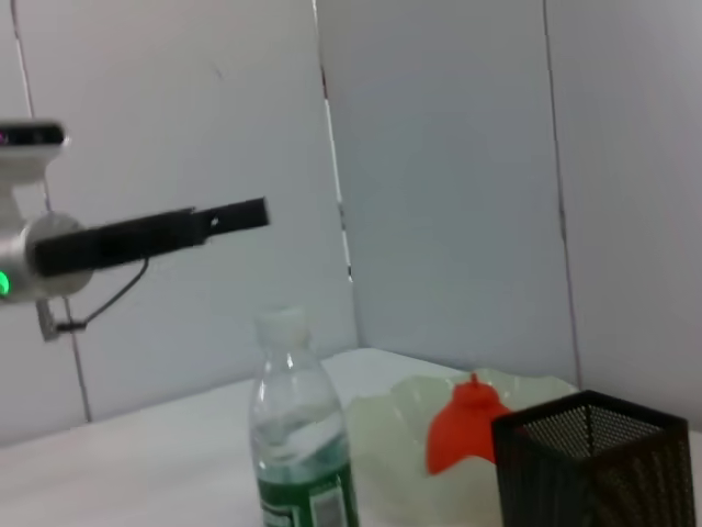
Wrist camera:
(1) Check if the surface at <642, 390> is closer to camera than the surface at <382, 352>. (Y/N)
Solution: Y
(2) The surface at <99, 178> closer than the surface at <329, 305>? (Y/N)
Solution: Y
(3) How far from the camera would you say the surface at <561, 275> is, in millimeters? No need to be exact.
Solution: approx. 707 millimetres
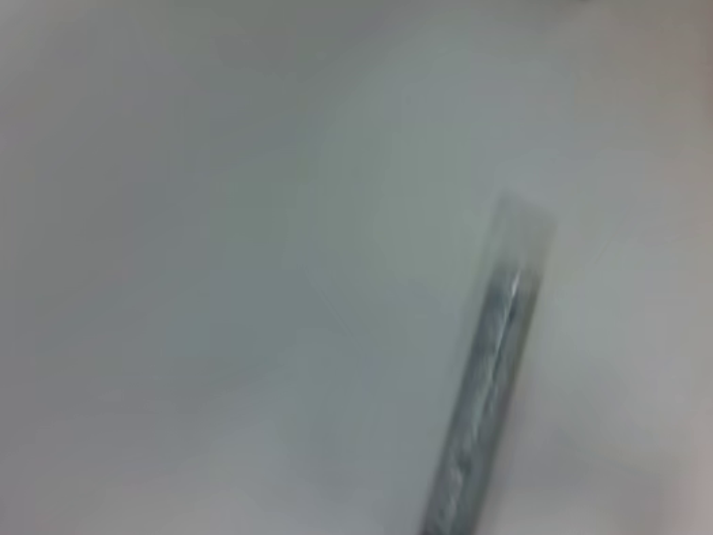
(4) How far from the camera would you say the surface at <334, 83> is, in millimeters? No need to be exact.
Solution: approx. 261 millimetres
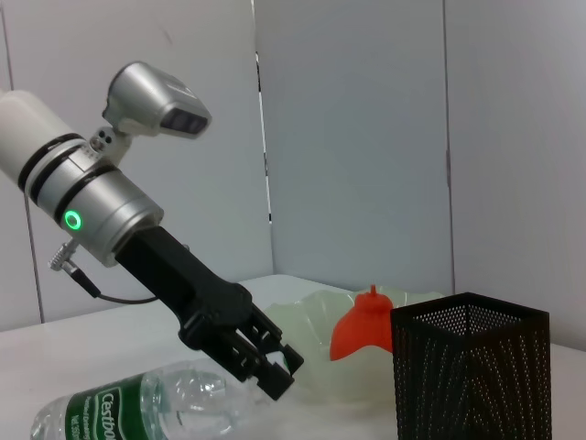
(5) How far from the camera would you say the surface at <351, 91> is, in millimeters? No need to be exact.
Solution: approx. 828 millimetres
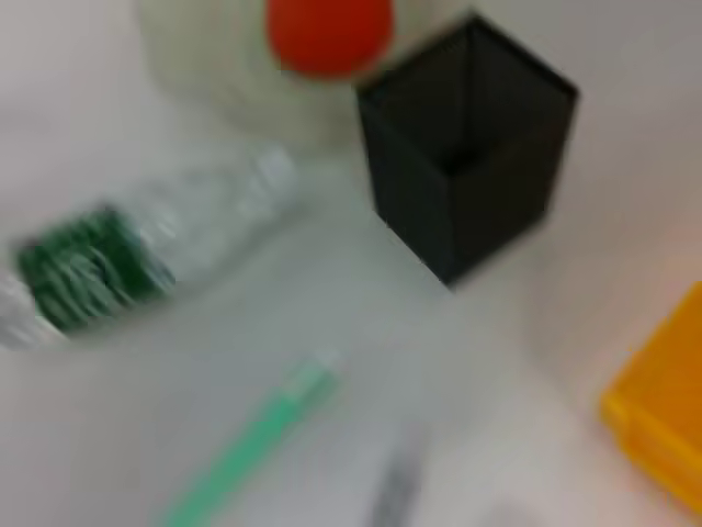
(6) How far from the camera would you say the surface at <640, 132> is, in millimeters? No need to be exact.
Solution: approx. 417 millimetres
